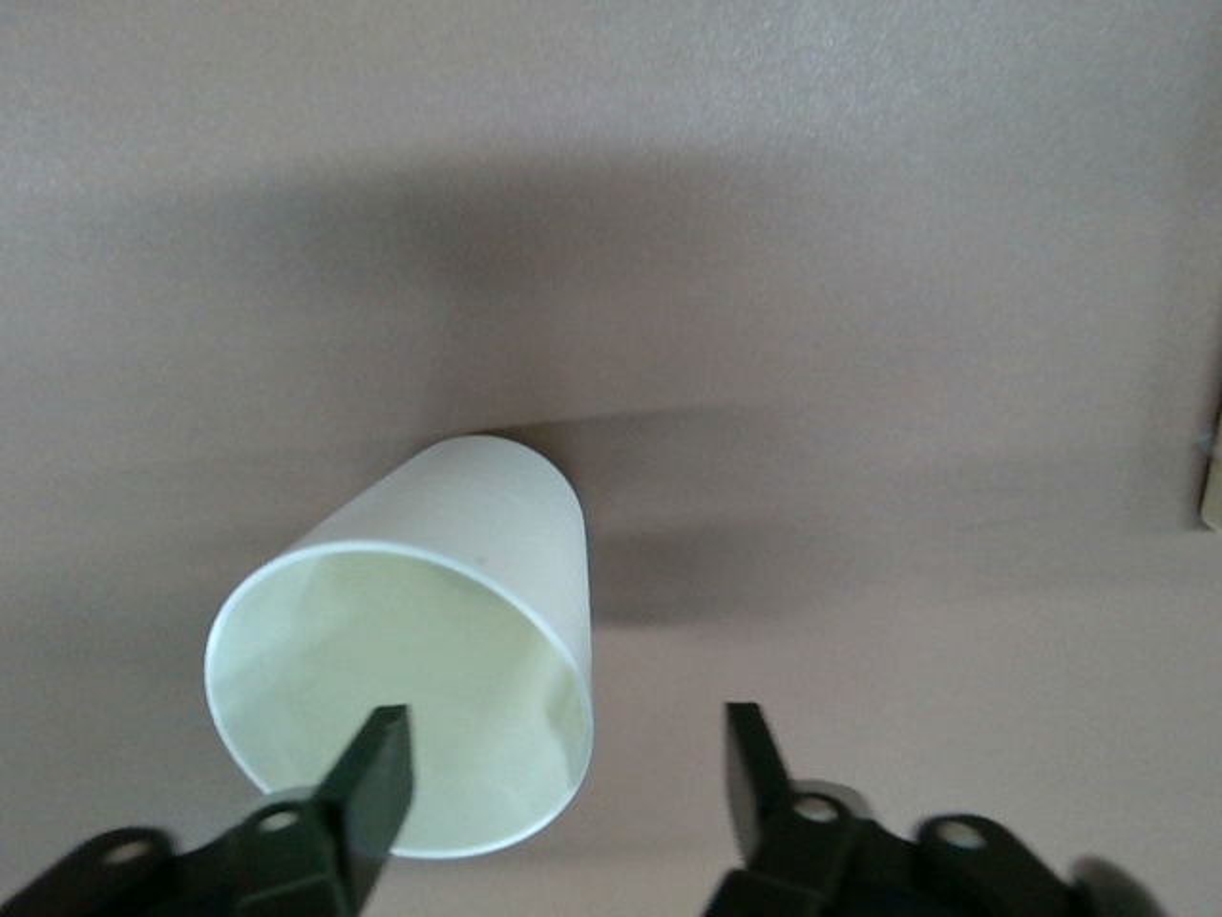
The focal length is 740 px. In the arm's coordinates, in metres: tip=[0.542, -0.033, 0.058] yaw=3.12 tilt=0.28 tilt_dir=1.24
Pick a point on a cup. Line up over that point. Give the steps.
Cup: pixel (440, 597)
Where the gripper would land: (566, 730)
Offset right in the image ~ -0.042 m
Offset up in the image ~ 0.004 m
Image right, in the arm's axes = (cos(yaw), sin(yaw)) = (cos(3.12), sin(3.12)) = (-1.000, 0.022)
Image up, in the arm's axes = (-sin(yaw), cos(yaw)) = (-0.022, -1.000)
Move = offset right * image right + offset up * image up = -0.042 * (-1.000, 0.022) + 0.004 * (-0.022, -1.000) = (0.042, -0.005) m
Target = tip + move = (0.542, -0.033) + (0.042, -0.005) = (0.584, -0.038) m
Length of the move = sqrt(0.042**2 + (-0.005)**2) = 0.042 m
Lined up before moving (within 0.02 m)? 0.042 >= 0.02, so no
